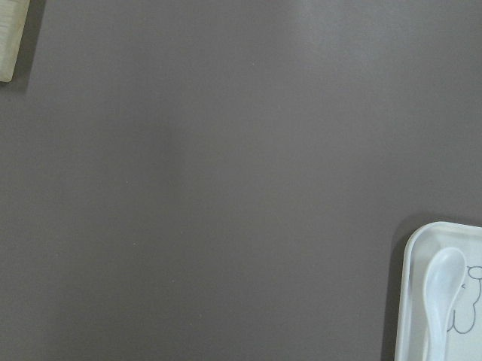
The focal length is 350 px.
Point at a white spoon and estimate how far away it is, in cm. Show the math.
Location: (446, 270)
Edges: (428, 342), (451, 247)
Span in pixels = sqrt((451 - 428)**2 + (342 - 247)**2) = 98 px
True span ~ 8.4 cm
Depth = focal length * true span / span in pixels = 350 * 8.4 / 98 = 30.0 cm
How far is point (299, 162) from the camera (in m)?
0.316
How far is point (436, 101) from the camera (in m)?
0.341
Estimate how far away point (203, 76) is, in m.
0.312
